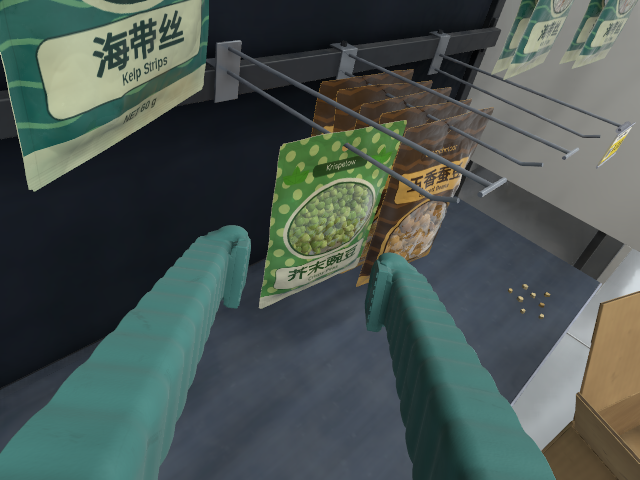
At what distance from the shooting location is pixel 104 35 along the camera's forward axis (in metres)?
0.20

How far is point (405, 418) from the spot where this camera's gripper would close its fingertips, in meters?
0.15

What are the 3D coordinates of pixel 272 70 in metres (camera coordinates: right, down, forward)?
(-0.041, -0.146, 0.394)

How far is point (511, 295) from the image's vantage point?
0.78 meters

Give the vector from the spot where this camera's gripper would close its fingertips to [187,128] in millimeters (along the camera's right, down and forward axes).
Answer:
(-133, -142, 182)

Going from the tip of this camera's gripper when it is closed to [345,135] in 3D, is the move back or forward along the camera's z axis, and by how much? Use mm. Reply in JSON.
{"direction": "forward", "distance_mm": 57}

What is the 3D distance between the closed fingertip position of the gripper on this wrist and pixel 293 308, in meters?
0.37

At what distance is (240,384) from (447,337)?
431 millimetres

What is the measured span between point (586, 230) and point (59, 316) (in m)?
1.29

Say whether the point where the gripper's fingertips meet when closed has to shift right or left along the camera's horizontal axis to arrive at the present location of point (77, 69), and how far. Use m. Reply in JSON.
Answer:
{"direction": "left", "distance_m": 0.093}

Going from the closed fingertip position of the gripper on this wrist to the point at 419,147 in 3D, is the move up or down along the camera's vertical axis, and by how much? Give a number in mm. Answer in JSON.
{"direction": "up", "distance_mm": 89}

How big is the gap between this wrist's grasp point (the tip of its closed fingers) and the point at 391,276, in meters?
0.06

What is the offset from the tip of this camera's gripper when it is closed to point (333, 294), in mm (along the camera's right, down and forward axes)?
(28, 60, 402)

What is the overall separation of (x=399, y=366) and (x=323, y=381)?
1.357 ft

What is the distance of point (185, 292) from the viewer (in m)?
0.17

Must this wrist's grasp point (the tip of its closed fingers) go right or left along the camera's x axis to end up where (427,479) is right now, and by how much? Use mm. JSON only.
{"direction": "right", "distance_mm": 36}

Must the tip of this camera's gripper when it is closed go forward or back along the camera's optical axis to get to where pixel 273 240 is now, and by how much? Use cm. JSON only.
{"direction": "forward", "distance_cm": 8.0}

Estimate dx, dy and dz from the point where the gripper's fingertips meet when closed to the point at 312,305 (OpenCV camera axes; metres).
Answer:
(-0.003, 0.073, 0.377)

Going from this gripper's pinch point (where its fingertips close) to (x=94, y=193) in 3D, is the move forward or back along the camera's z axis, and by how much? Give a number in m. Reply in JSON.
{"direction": "forward", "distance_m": 0.146}

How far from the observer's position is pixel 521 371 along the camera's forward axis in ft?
2.15
